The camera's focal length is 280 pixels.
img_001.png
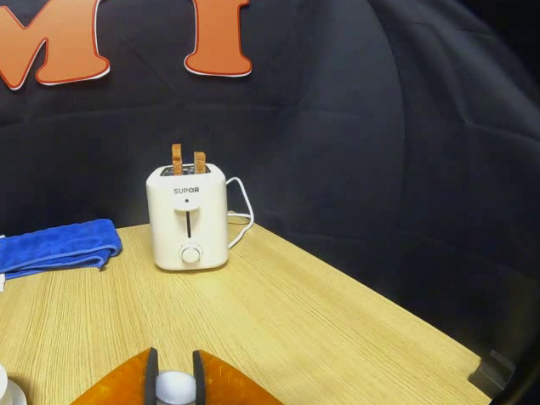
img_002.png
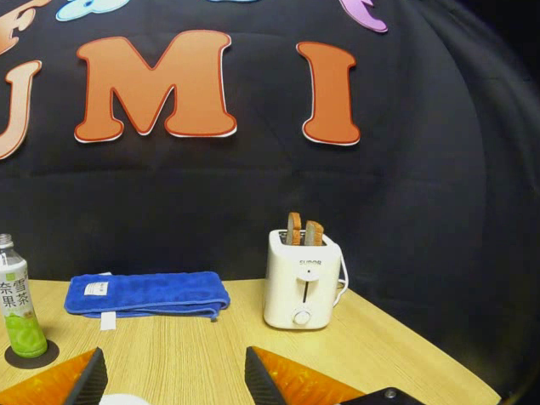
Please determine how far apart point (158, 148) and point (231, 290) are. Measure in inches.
16.8

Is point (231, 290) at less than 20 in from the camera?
No

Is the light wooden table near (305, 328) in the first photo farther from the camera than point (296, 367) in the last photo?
Yes

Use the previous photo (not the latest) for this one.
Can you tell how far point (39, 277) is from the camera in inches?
13.2

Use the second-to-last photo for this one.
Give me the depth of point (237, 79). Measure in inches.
24.1

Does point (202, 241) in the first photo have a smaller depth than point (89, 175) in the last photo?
Yes

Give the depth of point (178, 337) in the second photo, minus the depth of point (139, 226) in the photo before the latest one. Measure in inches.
-8.5

